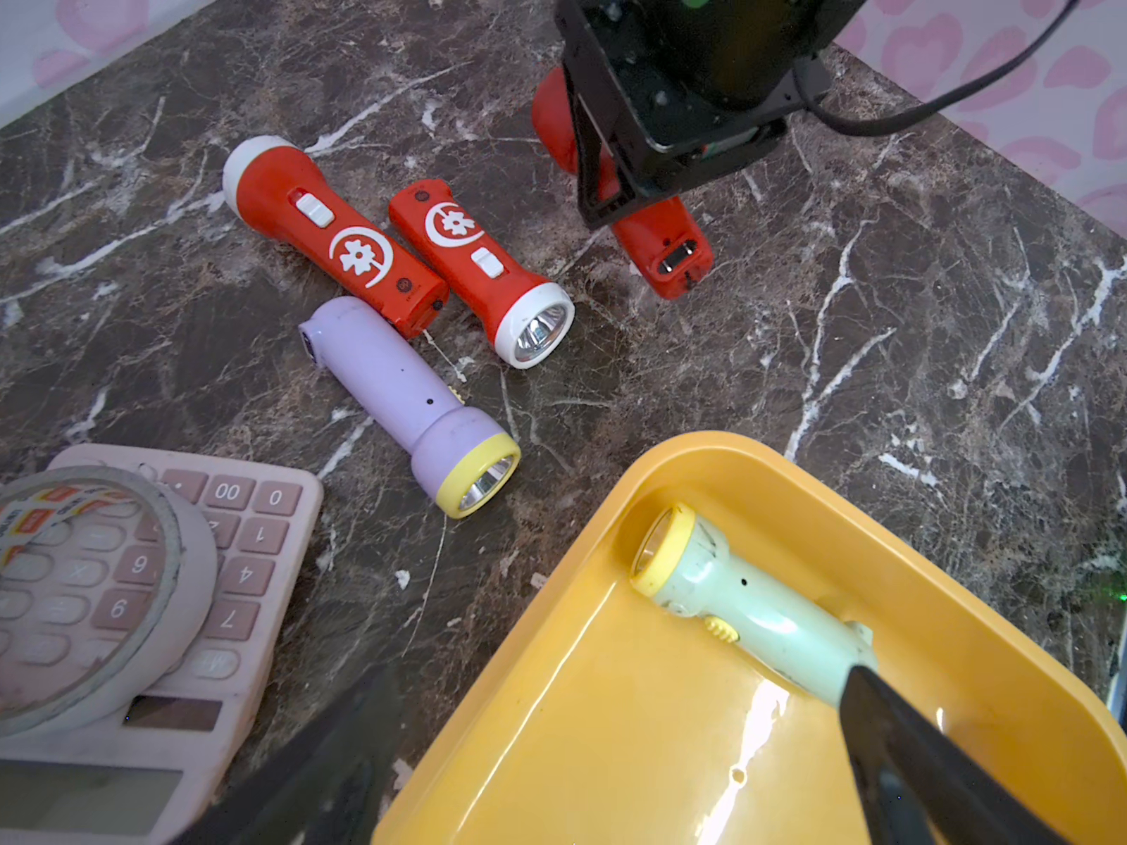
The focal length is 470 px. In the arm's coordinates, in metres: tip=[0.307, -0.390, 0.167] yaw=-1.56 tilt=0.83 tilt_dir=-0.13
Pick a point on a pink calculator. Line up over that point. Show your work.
Pink calculator: pixel (95, 603)
Going straight down, the gripper lands at: (576, 640)
Offset right in the picture ≈ -0.202 m
Offset up in the picture ≈ 0.017 m
Picture right, in the arm's axes = (cos(yaw), sin(yaw)) = (cos(-1.56), sin(-1.56)) = (0.011, -1.000)
Picture up, in the arm's axes = (-sin(yaw), cos(yaw)) = (1.000, 0.011)
Move = offset right * picture right + offset up * picture up = -0.202 * (0.011, -1.000) + 0.017 * (1.000, 0.011) = (0.015, 0.202) m
Target = tip + move = (0.307, -0.390) + (0.015, 0.202) = (0.322, -0.188) m
Distance to move = sqrt(0.015^2 + 0.202^2) = 0.203 m
Already lined up (within 0.02 m)? 0.203 >= 0.02, so no
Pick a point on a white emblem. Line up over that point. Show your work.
White emblem: pixel (358, 259)
Going straight down, the gripper lands at: (576, 640)
Offset right in the picture ≈ -0.118 m
Offset up in the picture ≈ 0.173 m
Picture right, in the arm's axes = (cos(yaw), sin(yaw)) = (cos(-1.56), sin(-1.56)) = (0.011, -1.000)
Picture up, in the arm's axes = (-sin(yaw), cos(yaw)) = (1.000, 0.011)
Move = offset right * picture right + offset up * picture up = -0.118 * (0.011, -1.000) + 0.173 * (1.000, 0.011) = (0.172, 0.120) m
Target = tip + move = (0.307, -0.390) + (0.172, 0.120) = (0.479, -0.270) m
Distance to move = sqrt(0.172^2 + 0.120^2) = 0.210 m
Already lined up (within 0.02 m)? 0.210 >= 0.02, so no
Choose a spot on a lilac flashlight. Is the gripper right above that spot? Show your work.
Lilac flashlight: pixel (466, 455)
Going straight down, the gripper lands at: (576, 640)
Offset right in the picture ≈ -0.053 m
Offset up in the picture ≈ 0.074 m
Picture right, in the arm's axes = (cos(yaw), sin(yaw)) = (cos(-1.56), sin(-1.56)) = (0.011, -1.000)
Picture up, in the arm's axes = (-sin(yaw), cos(yaw)) = (1.000, 0.011)
Move = offset right * picture right + offset up * picture up = -0.053 * (0.011, -1.000) + 0.074 * (1.000, 0.011) = (0.073, 0.054) m
Target = tip + move = (0.307, -0.390) + (0.073, 0.054) = (0.380, -0.336) m
Distance to move = sqrt(0.073^2 + 0.054^2) = 0.091 m
Lined up (within 0.02 m)? 0.091 >= 0.02, so no
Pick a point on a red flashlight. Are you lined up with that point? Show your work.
Red flashlight: pixel (278, 195)
Going straight down, the gripper lands at: (576, 640)
Offset right in the picture ≈ -0.160 m
Offset up in the picture ≈ 0.201 m
Picture right, in the arm's axes = (cos(yaw), sin(yaw)) = (cos(-1.56), sin(-1.56)) = (0.011, -1.000)
Picture up, in the arm's axes = (-sin(yaw), cos(yaw)) = (1.000, 0.011)
Move = offset right * picture right + offset up * picture up = -0.160 * (0.011, -1.000) + 0.201 * (1.000, 0.011) = (0.199, 0.162) m
Target = tip + move = (0.307, -0.390) + (0.199, 0.162) = (0.506, -0.228) m
Distance to move = sqrt(0.199^2 + 0.162^2) = 0.257 m
Lined up (within 0.02 m)? 0.257 >= 0.02, so no
